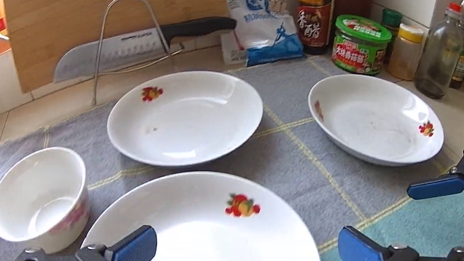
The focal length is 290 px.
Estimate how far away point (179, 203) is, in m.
0.248
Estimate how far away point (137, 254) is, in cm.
11.6
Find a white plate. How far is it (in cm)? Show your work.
Pixel: (180, 119)
Endpoints: (107, 132), (262, 106)
Apparent size = sqrt((262 - 107)^2 + (132 - 106)^2) = 157 px
Real size ≈ 17.8 cm
Depth = focal length * real size / apparent size = 290 * 17.8 / 157 = 32.9 cm
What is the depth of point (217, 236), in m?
0.238
